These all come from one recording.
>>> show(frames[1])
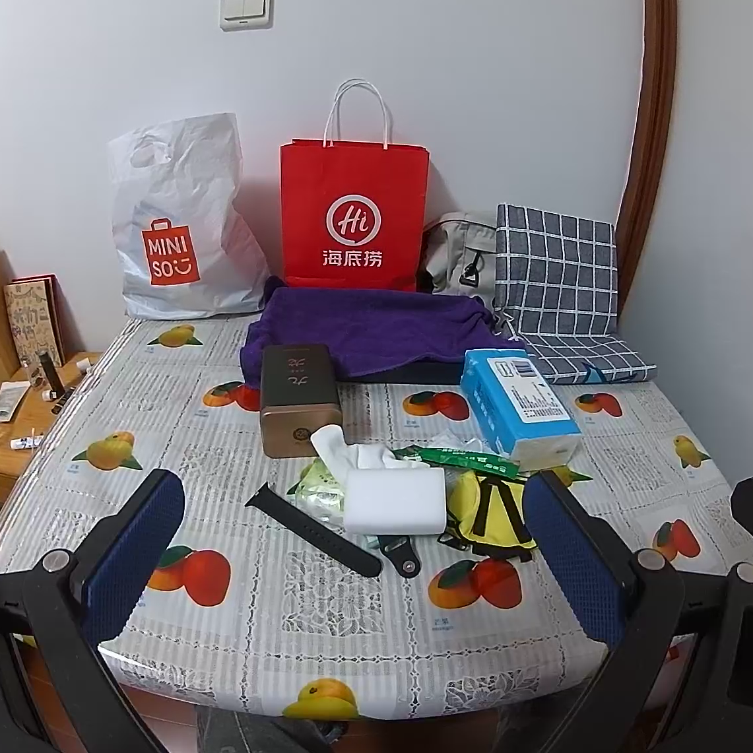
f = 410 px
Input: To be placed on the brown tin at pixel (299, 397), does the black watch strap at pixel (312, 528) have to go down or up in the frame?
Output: up
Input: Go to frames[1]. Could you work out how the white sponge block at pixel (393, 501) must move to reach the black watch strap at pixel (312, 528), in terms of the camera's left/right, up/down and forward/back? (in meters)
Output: 0.067 left, 0.039 down and 0.034 forward
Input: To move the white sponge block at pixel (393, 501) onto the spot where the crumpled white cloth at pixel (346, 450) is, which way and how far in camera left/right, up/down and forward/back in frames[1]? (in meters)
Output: 0.038 left, 0.028 up and 0.055 forward
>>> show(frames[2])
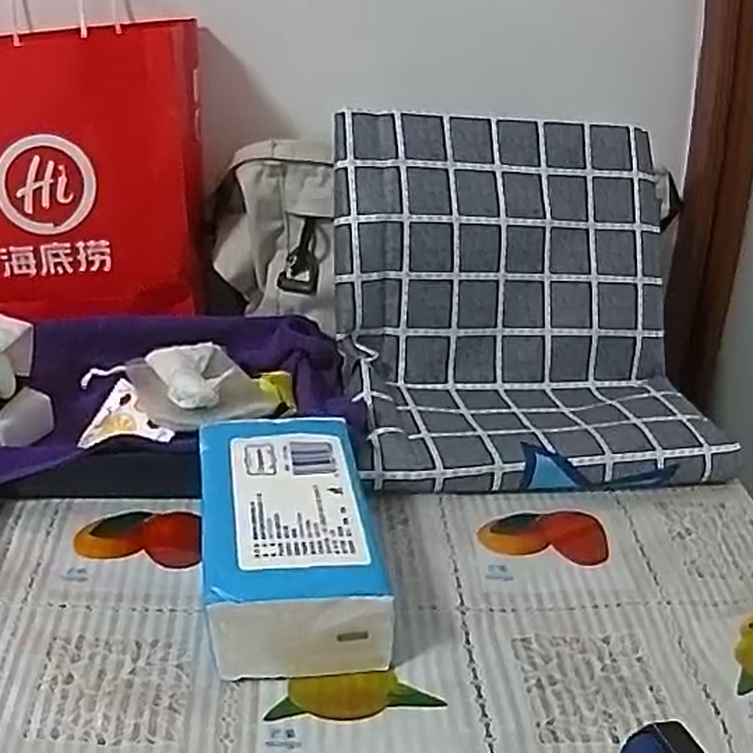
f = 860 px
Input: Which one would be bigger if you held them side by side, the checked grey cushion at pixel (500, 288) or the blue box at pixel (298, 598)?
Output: checked grey cushion
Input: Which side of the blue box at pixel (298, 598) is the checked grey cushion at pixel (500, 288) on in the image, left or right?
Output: right
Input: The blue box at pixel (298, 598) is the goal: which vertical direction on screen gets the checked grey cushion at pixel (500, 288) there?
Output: down
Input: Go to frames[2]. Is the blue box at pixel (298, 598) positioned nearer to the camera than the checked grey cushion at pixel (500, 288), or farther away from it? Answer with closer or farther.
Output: closer
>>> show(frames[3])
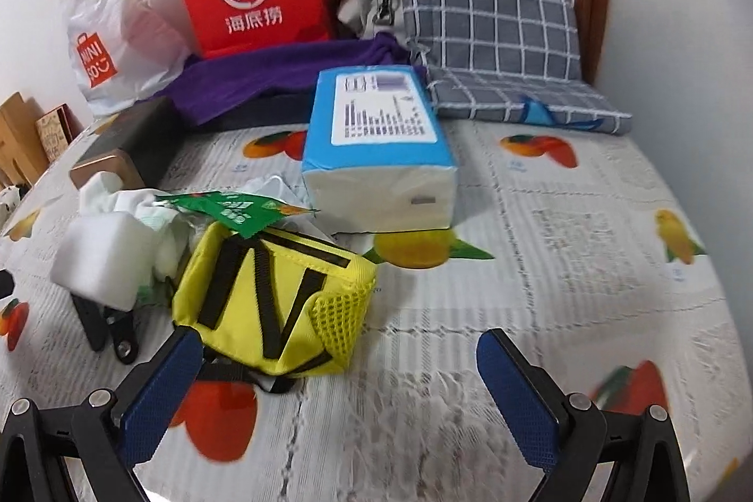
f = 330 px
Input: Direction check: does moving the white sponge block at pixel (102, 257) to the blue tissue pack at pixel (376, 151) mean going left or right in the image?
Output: right
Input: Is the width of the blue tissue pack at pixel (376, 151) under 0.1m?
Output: Yes
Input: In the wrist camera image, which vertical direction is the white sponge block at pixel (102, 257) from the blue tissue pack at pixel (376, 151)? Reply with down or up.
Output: down
